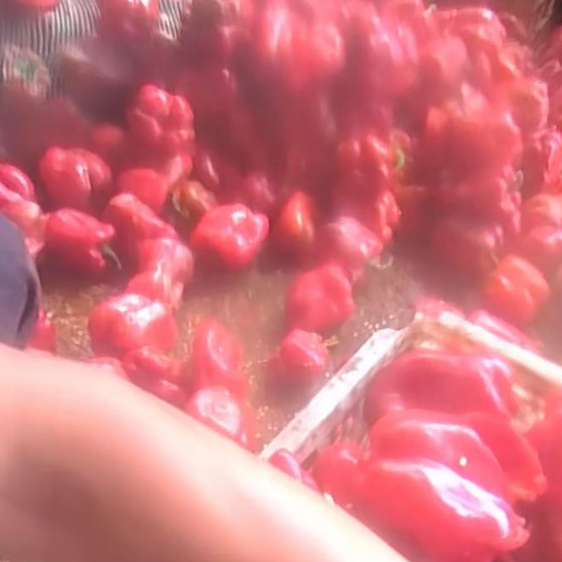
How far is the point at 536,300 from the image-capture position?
81.0 cm

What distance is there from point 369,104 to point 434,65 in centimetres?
13.3

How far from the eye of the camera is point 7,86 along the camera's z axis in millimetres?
1164

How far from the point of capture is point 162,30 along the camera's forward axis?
131.7 centimetres

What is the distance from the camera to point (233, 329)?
2.855 feet

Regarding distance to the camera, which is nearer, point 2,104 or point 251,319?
point 251,319

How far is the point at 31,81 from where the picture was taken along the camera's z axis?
117.7 cm

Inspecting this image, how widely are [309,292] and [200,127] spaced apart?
0.650 metres

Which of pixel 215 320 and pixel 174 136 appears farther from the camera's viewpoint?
pixel 174 136

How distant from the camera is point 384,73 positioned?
1.080 meters

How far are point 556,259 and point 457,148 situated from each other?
0.910 ft

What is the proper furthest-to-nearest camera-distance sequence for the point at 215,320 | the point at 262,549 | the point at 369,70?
the point at 369,70 → the point at 215,320 → the point at 262,549

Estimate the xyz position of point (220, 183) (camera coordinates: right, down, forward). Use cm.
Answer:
(-9.8, -16.4, 115.5)

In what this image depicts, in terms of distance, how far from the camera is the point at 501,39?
1.194 m

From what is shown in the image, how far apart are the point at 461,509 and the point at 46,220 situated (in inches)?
34.28

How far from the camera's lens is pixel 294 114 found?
1.187 metres

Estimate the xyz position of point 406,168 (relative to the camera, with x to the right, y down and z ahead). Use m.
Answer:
(0.231, -0.195, 1.099)

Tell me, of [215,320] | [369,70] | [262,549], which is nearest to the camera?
[262,549]

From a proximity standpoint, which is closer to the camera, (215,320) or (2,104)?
(215,320)

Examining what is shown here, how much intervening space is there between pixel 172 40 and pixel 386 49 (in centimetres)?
46.3

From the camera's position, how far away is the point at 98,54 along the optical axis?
1281 mm

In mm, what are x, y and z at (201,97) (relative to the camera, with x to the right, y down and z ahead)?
(-142, -348, 1325)

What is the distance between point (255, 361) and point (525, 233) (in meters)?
0.461
